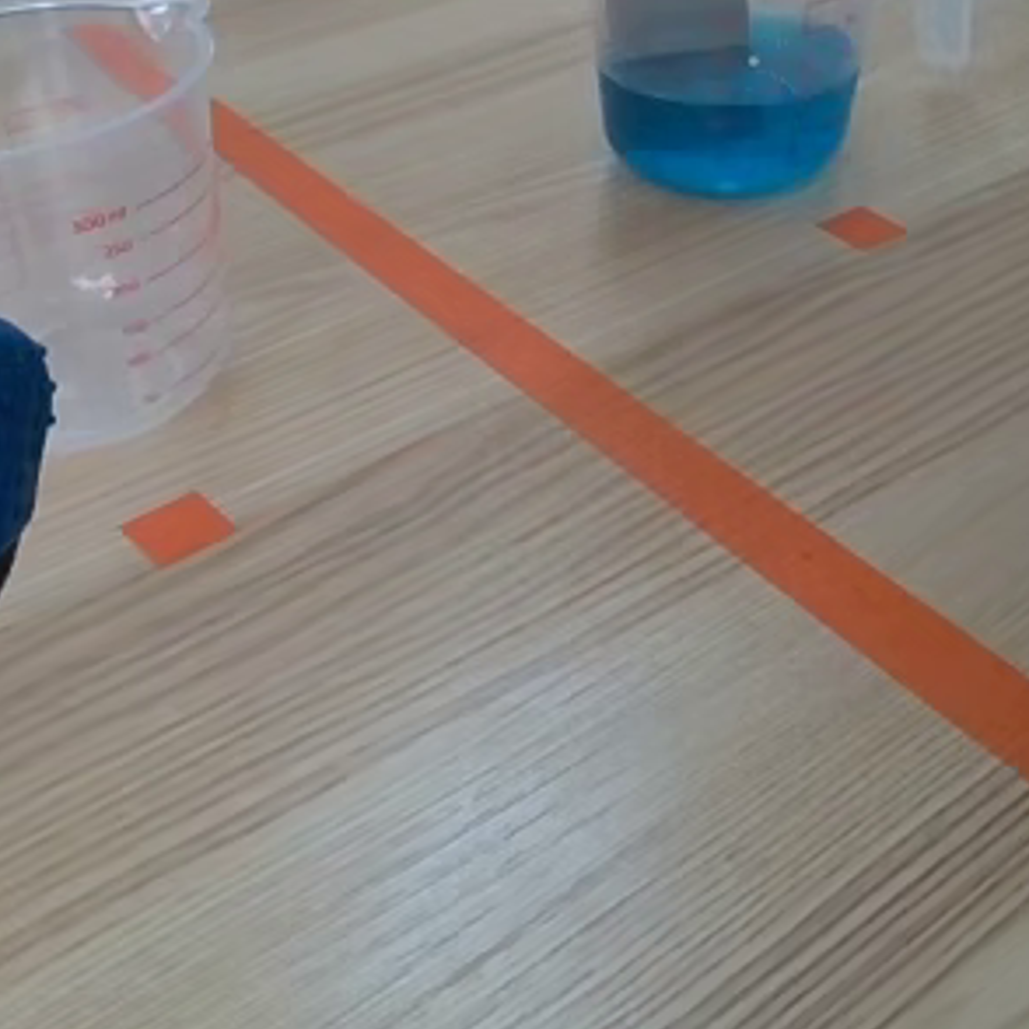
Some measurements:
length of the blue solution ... 7.3 centimetres
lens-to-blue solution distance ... 39.7 centimetres
